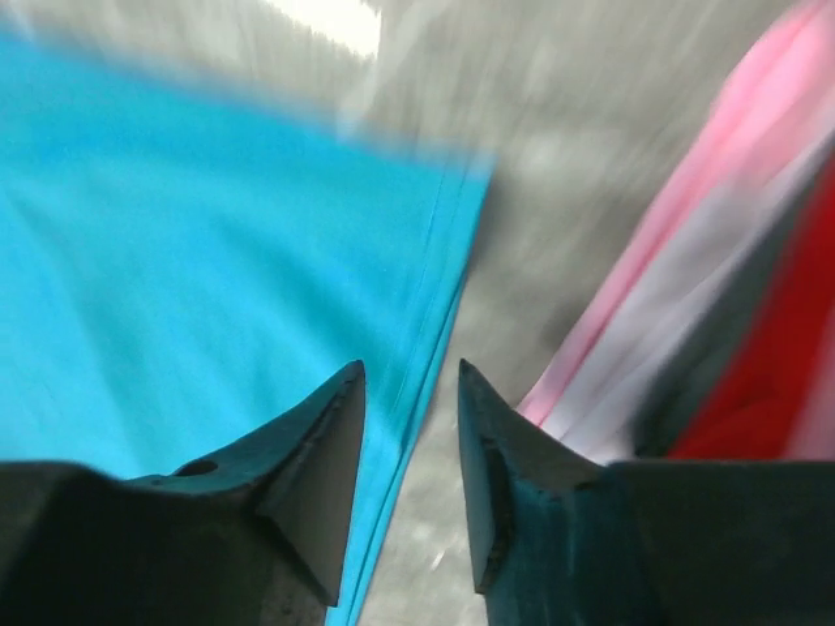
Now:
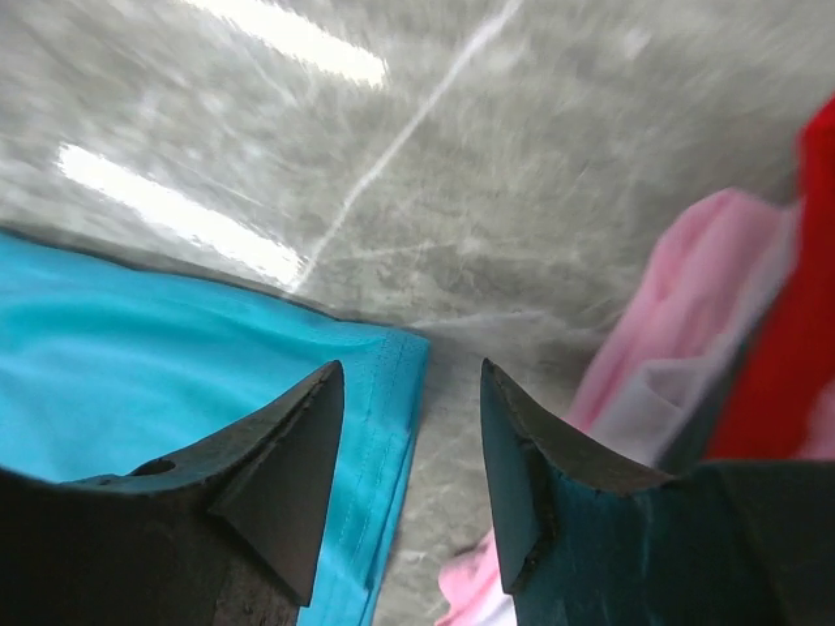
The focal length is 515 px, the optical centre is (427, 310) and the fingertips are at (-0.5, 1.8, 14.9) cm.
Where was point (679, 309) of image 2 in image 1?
[751, 137]
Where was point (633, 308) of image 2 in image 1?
[705, 135]
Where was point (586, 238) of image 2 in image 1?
[670, 45]
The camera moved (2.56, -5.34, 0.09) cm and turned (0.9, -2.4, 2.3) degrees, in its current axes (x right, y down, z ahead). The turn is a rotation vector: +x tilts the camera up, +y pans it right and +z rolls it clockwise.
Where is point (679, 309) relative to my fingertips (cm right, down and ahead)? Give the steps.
In image 1: (751, 137)
Lens distortion: small
Without the rotation = (751, 137) rotated by (-0.9, 2.4, -2.3) degrees = (773, 128)
Disparity in y = 128 - 309 = -181 px
Pixels from centre = 128 - 310 = -182 px
Depth = (focal length * move down - pixels from centre * move ahead) / disparity = (515 * (-5.34) - (-182) * 0.09) / (-181) = (-2750.1 - (-16.38)) / (-181) = -2733.72 / (-181) = 15.1 cm
Right of the camera = (x - centre x) * depth / focal length = (679 - 427) * 15.1 / 515 = 7.4 cm
Down from the camera = (y - centre y) * depth / focal length = (309 - 310) * 15.1 / 515 = 0.0 cm
From the fingertips = (right, down, depth) - fingertips = (7.4, 0.0, 15.1) - (-0.5, 1.8, 14.9) = (7.9, -1.8, 0.2) cm
Would the fingertips close on that exact spot? no
